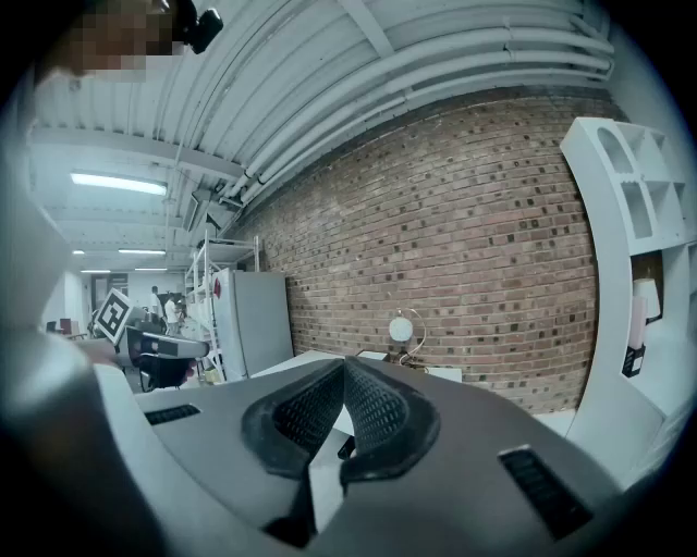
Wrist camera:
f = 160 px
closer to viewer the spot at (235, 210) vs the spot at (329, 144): The spot at (329, 144).
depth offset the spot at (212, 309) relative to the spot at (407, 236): 0.38 m.
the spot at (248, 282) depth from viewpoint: 1.21 m.
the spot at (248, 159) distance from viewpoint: 1.56 m.
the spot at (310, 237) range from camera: 1.42 m.
